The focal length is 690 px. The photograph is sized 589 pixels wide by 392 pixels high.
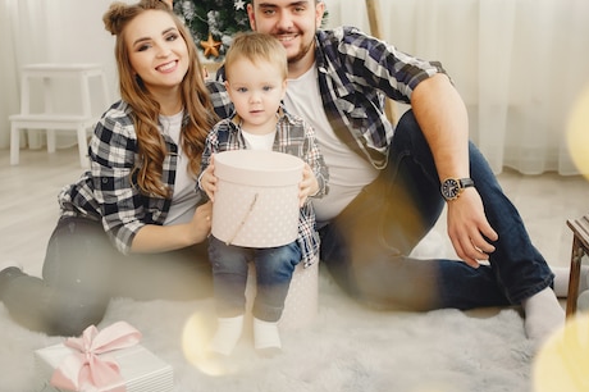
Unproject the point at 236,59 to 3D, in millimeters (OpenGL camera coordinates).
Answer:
(-114, 268, -1352)

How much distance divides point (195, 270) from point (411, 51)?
1.74 m

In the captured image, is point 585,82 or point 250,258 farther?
point 585,82

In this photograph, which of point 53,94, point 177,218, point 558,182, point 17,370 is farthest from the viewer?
point 53,94

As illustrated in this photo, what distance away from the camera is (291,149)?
1445 millimetres

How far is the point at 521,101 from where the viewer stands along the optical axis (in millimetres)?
2857

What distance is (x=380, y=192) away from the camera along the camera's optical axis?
5.14ft

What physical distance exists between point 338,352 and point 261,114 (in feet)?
1.62

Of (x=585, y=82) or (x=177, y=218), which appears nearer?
(x=177, y=218)

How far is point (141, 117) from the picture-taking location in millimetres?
1449

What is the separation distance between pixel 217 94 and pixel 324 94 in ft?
0.82

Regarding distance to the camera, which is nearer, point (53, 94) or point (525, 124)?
point (525, 124)

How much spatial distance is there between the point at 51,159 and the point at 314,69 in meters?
2.26

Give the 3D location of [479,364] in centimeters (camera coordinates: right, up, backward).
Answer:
(34, -31, -125)

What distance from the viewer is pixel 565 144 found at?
9.07ft

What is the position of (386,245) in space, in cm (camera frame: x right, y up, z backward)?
(20, -11, -152)

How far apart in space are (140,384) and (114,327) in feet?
0.40

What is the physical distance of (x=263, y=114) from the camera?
4.56 ft

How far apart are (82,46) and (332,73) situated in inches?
95.2

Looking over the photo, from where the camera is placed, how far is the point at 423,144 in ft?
4.73

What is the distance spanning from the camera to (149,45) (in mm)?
1458

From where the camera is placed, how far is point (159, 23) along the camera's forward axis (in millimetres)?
1471

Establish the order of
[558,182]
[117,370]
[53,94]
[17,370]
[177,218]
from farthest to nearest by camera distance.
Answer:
[53,94]
[558,182]
[177,218]
[17,370]
[117,370]
